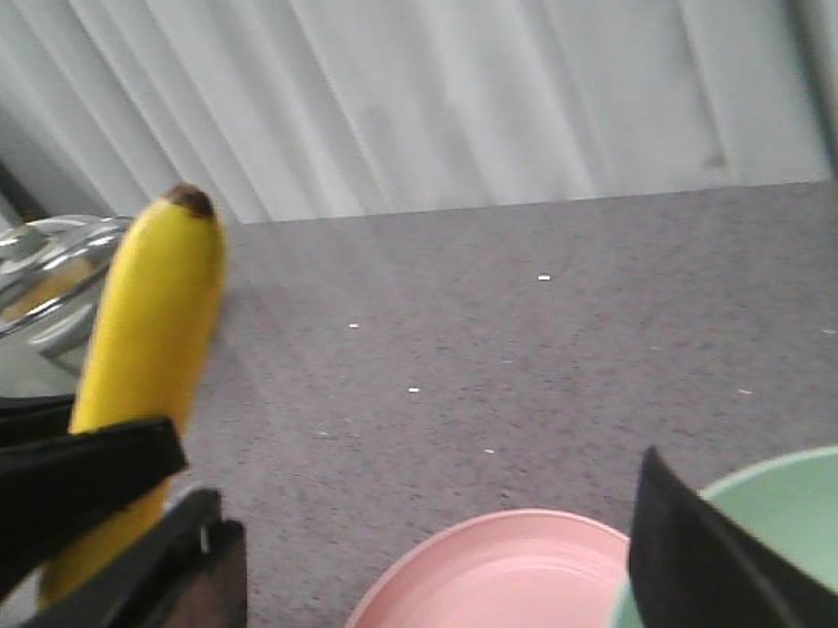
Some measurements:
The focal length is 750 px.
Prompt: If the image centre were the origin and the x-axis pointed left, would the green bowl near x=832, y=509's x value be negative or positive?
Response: negative

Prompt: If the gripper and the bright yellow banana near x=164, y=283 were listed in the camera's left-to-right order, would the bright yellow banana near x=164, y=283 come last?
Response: no

